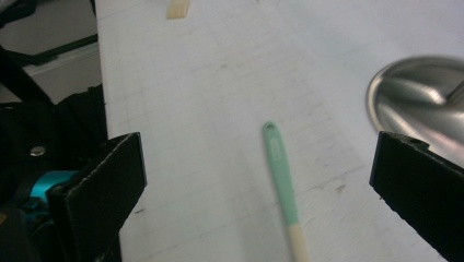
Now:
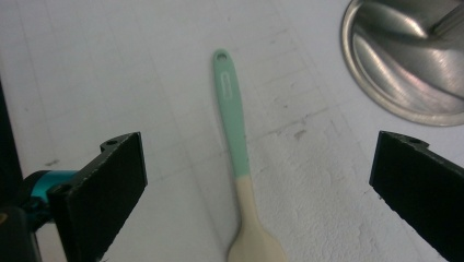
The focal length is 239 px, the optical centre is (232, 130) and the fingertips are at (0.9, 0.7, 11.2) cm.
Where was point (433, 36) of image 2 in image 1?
[450, 102]
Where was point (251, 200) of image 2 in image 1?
[302, 247]
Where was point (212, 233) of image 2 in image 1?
out of view
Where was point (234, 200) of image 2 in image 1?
[287, 247]
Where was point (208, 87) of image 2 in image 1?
[260, 151]
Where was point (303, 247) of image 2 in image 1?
out of view
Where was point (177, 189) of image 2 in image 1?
[236, 236]
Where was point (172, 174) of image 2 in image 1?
[232, 222]
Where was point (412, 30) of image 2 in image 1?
[430, 98]
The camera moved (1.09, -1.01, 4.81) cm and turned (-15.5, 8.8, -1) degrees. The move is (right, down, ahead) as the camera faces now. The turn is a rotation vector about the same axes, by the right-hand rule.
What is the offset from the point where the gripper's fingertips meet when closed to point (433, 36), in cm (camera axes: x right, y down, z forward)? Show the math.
In image 1: (450, 102)
Lens distortion: small
With the camera's turn undone = (450, 102) rotated by (15.5, -8.8, 1) degrees = (403, 44)
Shift in x = 403 − 433 = -30 px
Pixels from centre = 403 − 232 = 171 px
Depth = (focal length × move right − pixels from centre × move ahead) ÷ shift = (239 × 1.09 − 171 × 4.81) ÷ (-30) = (260.51 − 822.51) ÷ (-30) = -562 ÷ (-30) = 18.7 cm
Right of the camera ≈ 16.0 cm
Down from the camera ≈ -7.5 cm
Offset = (right, down, depth) − fingertips = (16.0, -7.5, 18.7) − (0.9, 0.7, 11.2) = (15.1, -8.2, 7.5) cm
Would closing now pinch that exact spot? no
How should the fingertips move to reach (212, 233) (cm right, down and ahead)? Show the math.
In image 1: out of view, so can't triangulate
Depth by eye ≈ 17.2 cm
Right of the camera = (x − centre x) × depth ÷ focal length = (212 − 232) × 17.2 ÷ 239 = -1.4 cm
Down from the camera = (y − centre y) × depth ÷ focal length = (233 − 130) × 17.2 ÷ 239 = 7.4 cm
Offset = (right, down, depth) − fingertips = (-1.4, 7.4, 17.2) − (0.9, 0.7, 11.2) = (-2.3, 6.7, 6.0) cm
Would closing now pinch that exact spot? no
